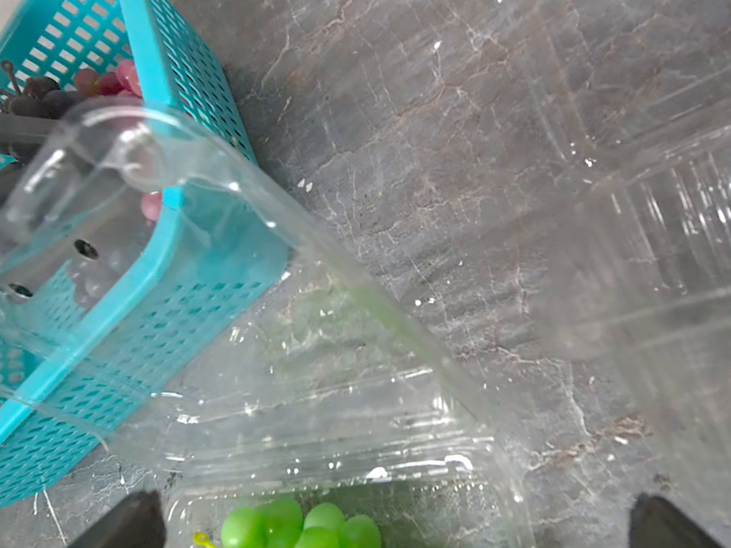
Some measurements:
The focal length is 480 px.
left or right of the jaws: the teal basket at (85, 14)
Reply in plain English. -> In the photo, the teal basket at (85, 14) is found to the left of the gripper.
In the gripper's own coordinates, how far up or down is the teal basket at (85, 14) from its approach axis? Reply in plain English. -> The up/down move of the end effector in its own frame that lines it up with the teal basket at (85, 14) is 7.0 centimeters up.
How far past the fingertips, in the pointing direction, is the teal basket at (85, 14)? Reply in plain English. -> The gripper's remaining advance to be level with the teal basket at (85, 14) is 29.9 centimeters.
